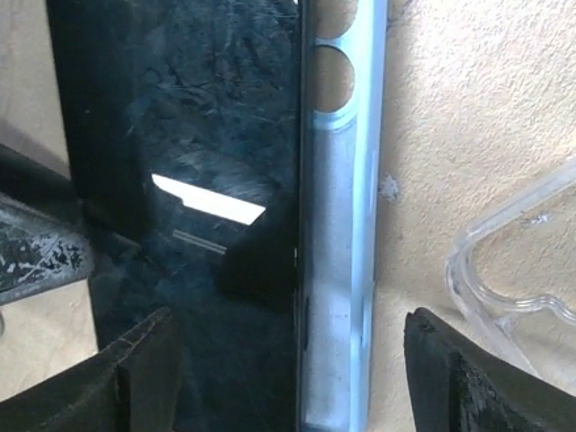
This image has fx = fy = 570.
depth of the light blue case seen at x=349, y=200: 15.0 cm.
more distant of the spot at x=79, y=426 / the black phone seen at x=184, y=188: The black phone seen at x=184, y=188.
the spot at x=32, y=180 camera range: 16.6 cm.
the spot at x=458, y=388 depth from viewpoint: 9.7 cm.
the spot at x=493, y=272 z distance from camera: 14.6 cm.
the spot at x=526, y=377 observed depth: 9.5 cm.
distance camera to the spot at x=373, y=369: 17.2 cm.
